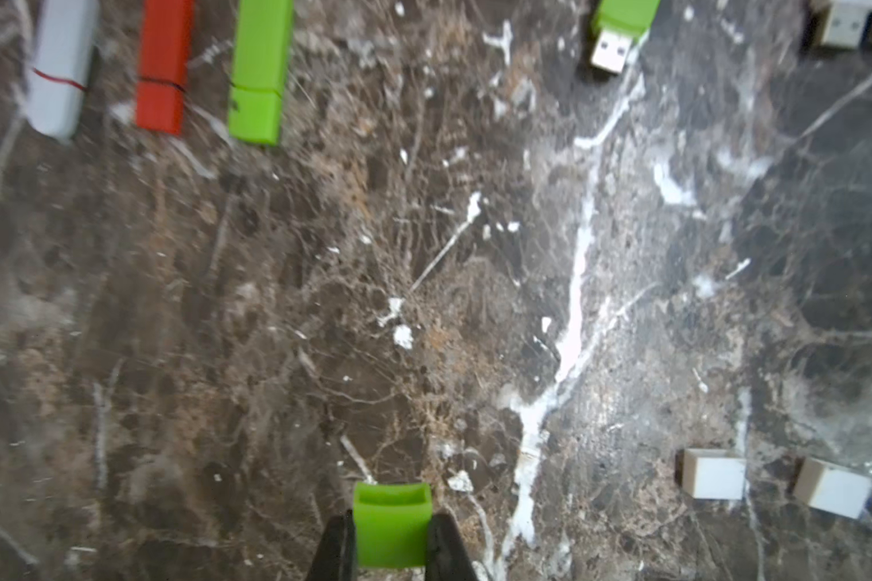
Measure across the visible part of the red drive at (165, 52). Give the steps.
True size ≈ 1.8 cm
Endpoints: (140, 50), (188, 54)
Apparent size = √((188 − 140)² + (54 − 50)²) = 48 px
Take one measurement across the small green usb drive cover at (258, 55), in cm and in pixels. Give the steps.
True size ≈ 2.1 cm
Endpoints: (233, 53), (287, 59)
Apparent size = √((287 − 233)² + (59 − 53)²) = 54 px
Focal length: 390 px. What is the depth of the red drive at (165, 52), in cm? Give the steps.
Distance = focal length × true size / apparent size = 390 × 1.8 / 48 = 14.6 cm
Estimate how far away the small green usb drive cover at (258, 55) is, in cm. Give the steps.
Distance = focal length × true size / apparent size = 390 × 2.1 / 54 = 15.2 cm
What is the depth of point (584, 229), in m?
0.15
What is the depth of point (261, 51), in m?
0.15
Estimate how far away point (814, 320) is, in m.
0.15
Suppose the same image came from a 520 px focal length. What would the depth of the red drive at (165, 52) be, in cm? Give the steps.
Distance = focal length × true size / apparent size = 520 × 1.8 / 48 = 19.5 cm
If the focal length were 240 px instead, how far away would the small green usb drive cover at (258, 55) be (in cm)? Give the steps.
Distance = focal length × true size / apparent size = 240 × 2.1 / 54 = 9.3 cm
